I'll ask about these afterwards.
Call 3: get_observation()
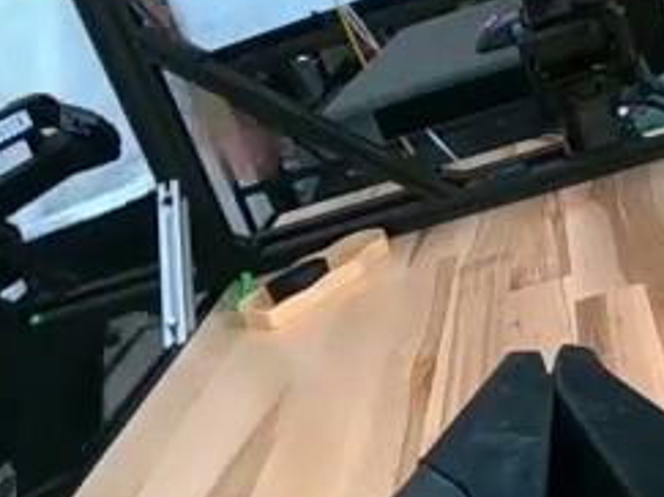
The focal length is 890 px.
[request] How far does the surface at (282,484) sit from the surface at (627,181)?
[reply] about 380 mm
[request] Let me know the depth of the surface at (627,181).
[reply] about 689 mm
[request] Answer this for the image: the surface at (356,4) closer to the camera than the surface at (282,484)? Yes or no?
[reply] no
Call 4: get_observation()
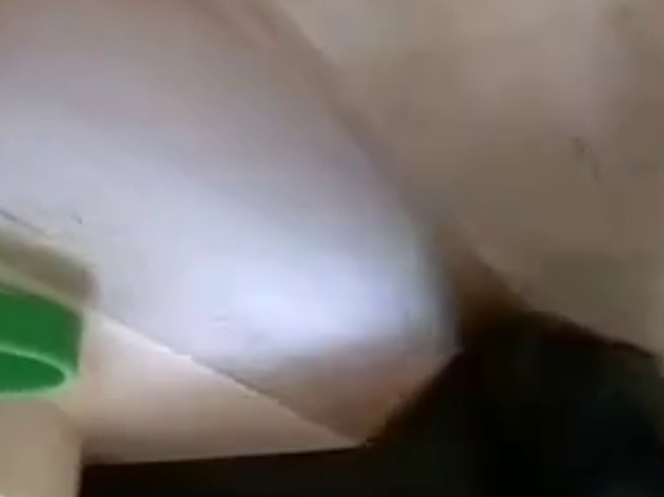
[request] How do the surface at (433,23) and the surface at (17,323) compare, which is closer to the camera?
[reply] the surface at (433,23)
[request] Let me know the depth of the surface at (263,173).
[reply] about 71 mm
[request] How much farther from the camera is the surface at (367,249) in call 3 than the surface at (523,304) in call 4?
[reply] 654 mm
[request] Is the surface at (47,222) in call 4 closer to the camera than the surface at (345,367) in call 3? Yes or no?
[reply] yes
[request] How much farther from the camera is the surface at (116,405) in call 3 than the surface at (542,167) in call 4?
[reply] 625 mm
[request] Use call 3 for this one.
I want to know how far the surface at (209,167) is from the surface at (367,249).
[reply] about 162 mm
